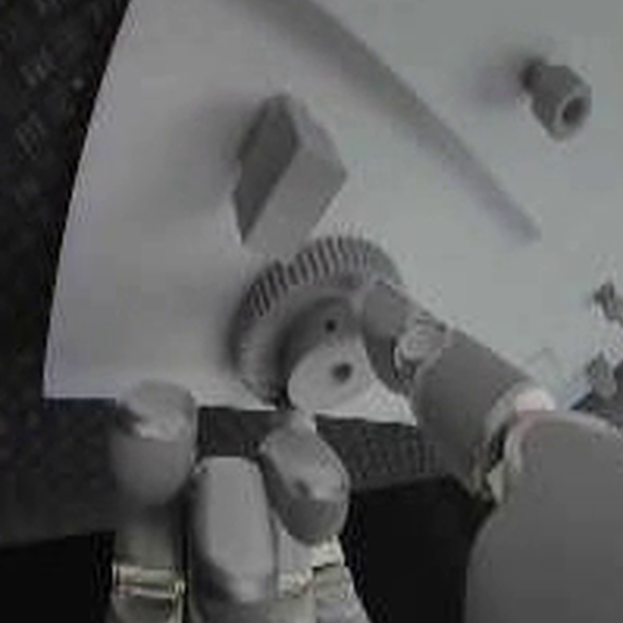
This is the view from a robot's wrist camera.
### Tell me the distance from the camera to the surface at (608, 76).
3.8 inches

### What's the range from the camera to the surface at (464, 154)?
4.9 inches

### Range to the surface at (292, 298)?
4.9 inches

